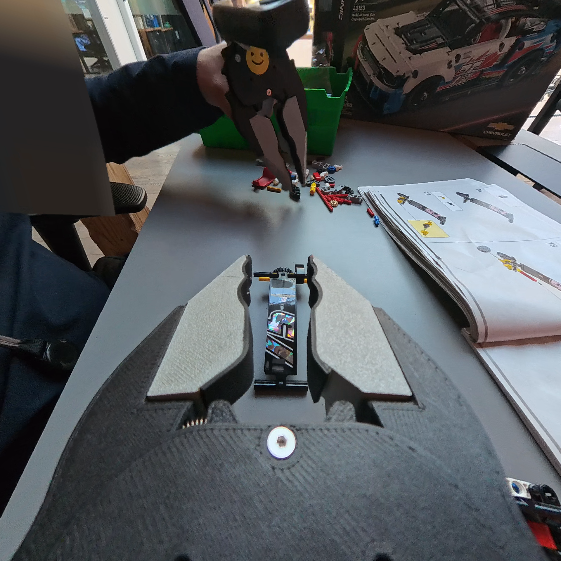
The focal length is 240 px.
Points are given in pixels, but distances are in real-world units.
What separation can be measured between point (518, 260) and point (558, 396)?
137 millimetres

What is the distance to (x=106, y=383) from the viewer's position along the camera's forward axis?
65 mm

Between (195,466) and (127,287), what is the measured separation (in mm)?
247

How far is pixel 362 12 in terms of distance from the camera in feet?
1.515

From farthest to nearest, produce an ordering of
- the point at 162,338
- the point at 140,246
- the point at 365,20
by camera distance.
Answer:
1. the point at 365,20
2. the point at 140,246
3. the point at 162,338

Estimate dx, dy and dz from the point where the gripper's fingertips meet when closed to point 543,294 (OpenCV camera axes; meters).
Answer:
(0.232, 0.026, 0.054)

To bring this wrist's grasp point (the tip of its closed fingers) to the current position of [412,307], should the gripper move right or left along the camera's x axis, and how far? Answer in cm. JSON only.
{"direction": "right", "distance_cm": 12.5}

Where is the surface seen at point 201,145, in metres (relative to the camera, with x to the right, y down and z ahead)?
(-0.168, -0.284, 0.497)

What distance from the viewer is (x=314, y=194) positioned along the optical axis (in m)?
0.361

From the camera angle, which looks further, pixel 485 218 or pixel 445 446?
pixel 485 218

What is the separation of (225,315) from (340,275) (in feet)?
0.603

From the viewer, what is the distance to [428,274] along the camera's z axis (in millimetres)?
251

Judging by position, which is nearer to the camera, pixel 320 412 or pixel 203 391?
pixel 203 391

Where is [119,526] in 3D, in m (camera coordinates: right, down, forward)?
(-0.027, 0.041, 0.039)

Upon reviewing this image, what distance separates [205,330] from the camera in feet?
0.271

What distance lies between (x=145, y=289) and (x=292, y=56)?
690 millimetres

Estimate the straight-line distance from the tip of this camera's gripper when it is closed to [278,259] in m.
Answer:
0.116

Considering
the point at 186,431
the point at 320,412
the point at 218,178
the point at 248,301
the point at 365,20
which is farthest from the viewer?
the point at 365,20

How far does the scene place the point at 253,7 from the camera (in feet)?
0.599

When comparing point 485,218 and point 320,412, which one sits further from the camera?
point 485,218

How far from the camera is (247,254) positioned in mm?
276

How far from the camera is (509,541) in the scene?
4.1 cm

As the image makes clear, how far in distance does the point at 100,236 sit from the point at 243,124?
96.0 cm

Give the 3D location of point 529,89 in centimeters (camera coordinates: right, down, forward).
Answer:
(45.0, -34.7, 42.7)

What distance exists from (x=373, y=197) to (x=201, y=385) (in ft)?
1.119

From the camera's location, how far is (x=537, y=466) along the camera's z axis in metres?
0.145

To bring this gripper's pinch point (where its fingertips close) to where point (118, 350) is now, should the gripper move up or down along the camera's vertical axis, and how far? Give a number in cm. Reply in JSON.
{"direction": "down", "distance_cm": 7.3}
